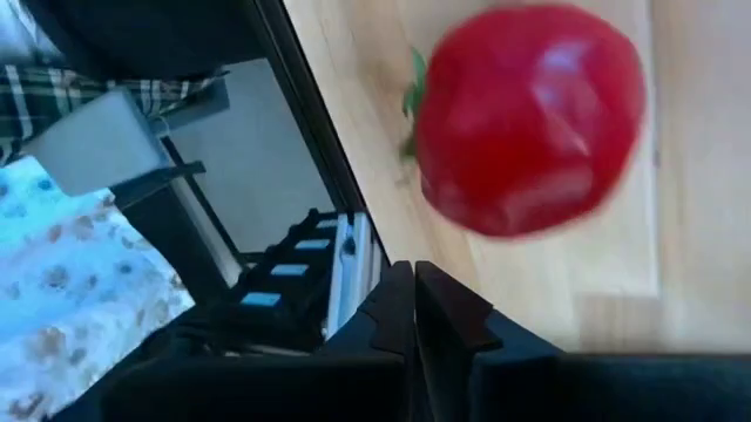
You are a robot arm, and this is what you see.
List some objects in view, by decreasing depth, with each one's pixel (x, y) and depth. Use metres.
wooden cutting board: [662, 267]; 0.156 m
red tomato: [528, 117]; 0.087 m

